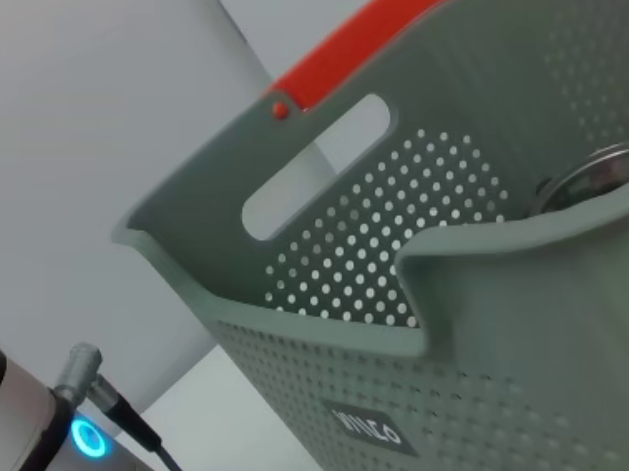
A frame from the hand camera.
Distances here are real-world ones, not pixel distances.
How far is pixel [98, 201] to pixel [146, 223]? Reply in plain English.
Just about 0.319m.

Can you tell me which is farther away, pixel [447, 108] or pixel [92, 183]? Reply in plain English.
Probably pixel [92, 183].

Pixel [447, 108] is how far from pixel [624, 345]? Reply in plain English.
About 0.359m apart.

I wonder if pixel [98, 201] is further away from the camera than pixel [146, 223]. Yes or no?
Yes

Is pixel [624, 345] in excess of 0.1m from the lens? Yes or no?
Yes

